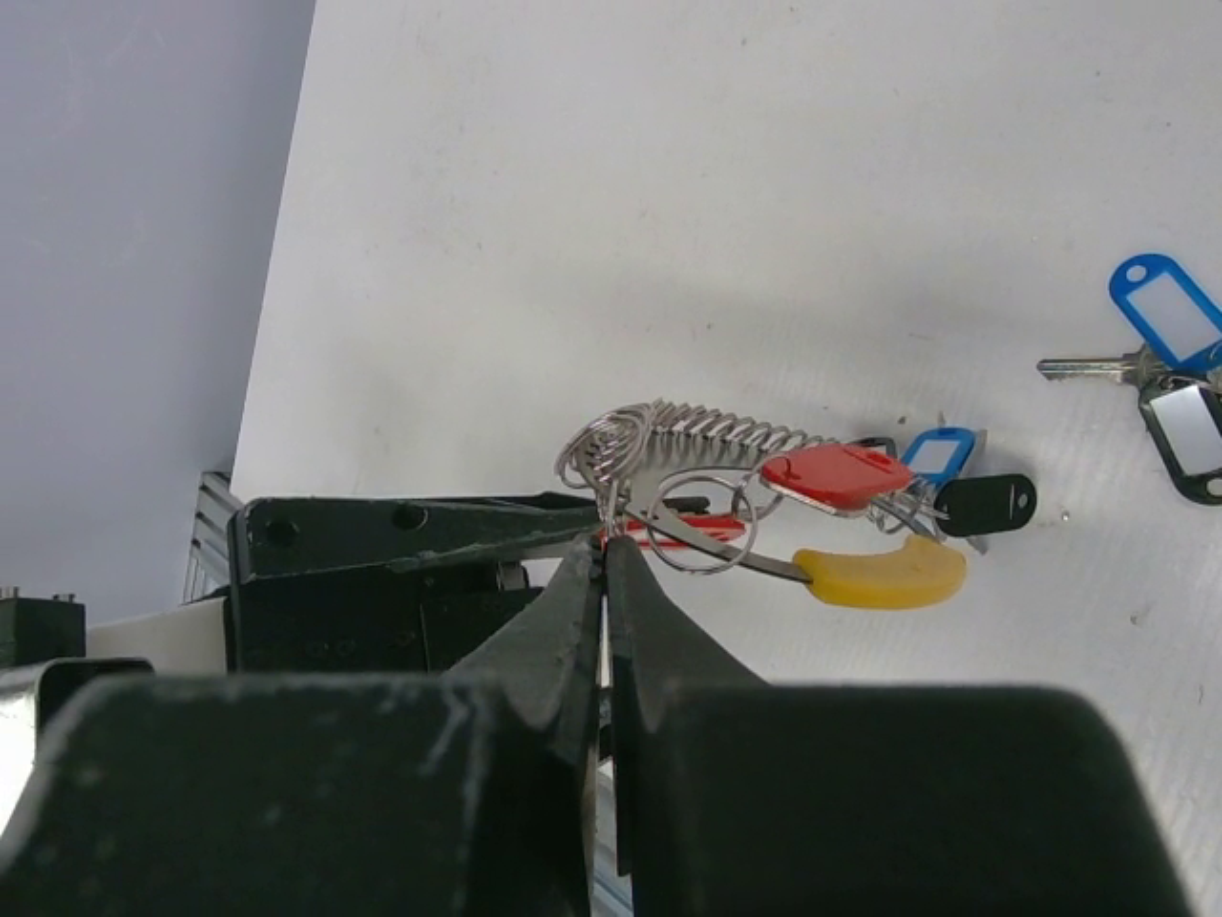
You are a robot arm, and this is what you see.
### To be centred horizontally in the shot, must the red tag located at x=842, y=478 move to the right or to the left?
left

### Across the image, toward the red tag located at x=842, y=478, which way does the silver key located at x=1135, y=367 need to go? Left or right?
left

### To get to the blue-tagged key located at x=940, y=453 in this view, which way must the silver key located at x=1135, y=367 slide, left or right?
left

### Determine whether the black-tagged key located at x=990, y=505 must move left or right to become horizontally centred in the image.
left

### Ignoring left and right, is the black-tagged key located at x=990, y=505 up or down from the silver key located at x=1135, y=367 in the picture?
down

